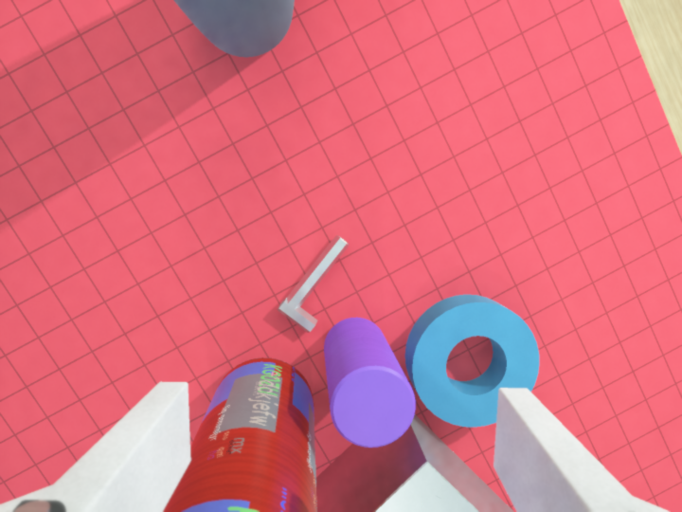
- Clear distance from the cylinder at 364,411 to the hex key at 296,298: 9 mm
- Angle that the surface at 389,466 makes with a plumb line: 0 deg
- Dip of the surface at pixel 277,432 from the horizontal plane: 90 deg
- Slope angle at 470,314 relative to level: 0 deg
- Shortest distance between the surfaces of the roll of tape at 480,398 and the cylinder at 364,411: 11 mm
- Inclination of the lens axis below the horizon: 81 deg
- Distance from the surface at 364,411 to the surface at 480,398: 91 mm
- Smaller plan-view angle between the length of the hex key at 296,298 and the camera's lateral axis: 51 deg
